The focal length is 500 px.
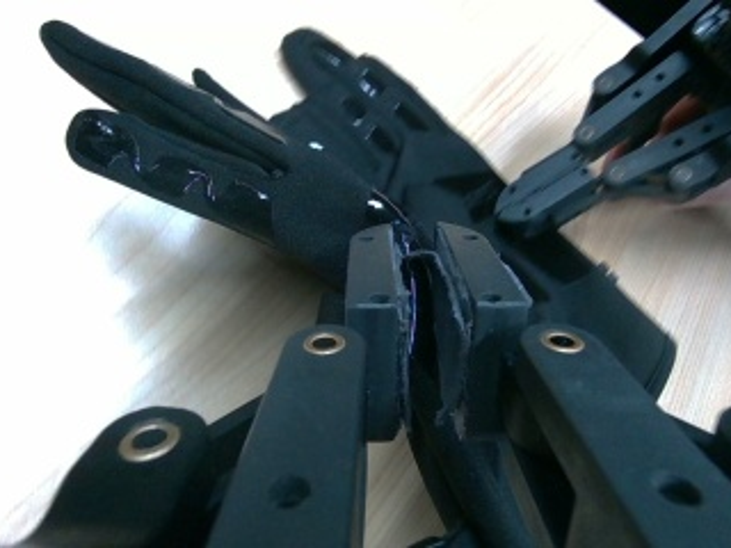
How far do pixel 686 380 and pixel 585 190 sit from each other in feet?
0.341

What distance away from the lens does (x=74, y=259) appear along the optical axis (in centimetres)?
16.3

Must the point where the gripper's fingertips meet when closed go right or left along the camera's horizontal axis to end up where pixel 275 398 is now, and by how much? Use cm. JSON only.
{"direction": "left", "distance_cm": 2.5}

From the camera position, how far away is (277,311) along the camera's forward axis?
0.177 m

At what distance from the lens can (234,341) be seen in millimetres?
167

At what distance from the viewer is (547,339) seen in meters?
0.076

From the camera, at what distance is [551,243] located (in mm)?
218

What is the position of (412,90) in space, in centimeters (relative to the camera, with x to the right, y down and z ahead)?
(2.3, -9.1, 24.4)

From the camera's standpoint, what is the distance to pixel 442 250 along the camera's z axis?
0.350ft

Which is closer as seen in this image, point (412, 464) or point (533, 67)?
point (412, 464)

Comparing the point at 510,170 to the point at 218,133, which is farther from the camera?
the point at 510,170

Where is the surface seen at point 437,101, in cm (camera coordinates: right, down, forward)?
(3.9, -9.3, 26.6)

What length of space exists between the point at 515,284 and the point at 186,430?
5.7 cm

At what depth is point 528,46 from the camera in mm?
327

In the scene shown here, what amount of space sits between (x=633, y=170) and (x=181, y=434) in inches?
7.61

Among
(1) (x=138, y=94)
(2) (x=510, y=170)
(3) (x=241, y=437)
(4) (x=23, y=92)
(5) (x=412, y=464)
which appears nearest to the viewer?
(3) (x=241, y=437)

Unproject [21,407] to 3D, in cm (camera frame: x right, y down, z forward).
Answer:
(-9.5, 3.7, 13.9)

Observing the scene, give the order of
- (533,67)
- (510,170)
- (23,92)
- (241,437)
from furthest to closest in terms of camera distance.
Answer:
(533,67) > (510,170) > (23,92) > (241,437)

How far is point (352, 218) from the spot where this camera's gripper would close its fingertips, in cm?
3.8

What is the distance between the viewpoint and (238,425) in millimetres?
70

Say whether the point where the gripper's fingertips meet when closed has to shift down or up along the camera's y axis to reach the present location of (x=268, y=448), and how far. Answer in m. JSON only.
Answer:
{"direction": "down", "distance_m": 0.018}

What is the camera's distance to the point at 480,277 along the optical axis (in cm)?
8.9

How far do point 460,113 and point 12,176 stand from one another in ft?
0.672

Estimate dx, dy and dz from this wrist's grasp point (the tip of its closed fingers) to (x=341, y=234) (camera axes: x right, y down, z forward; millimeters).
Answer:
(-20, -13, 29)

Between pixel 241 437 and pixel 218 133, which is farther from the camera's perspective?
pixel 218 133

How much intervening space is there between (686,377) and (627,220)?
3.53 inches
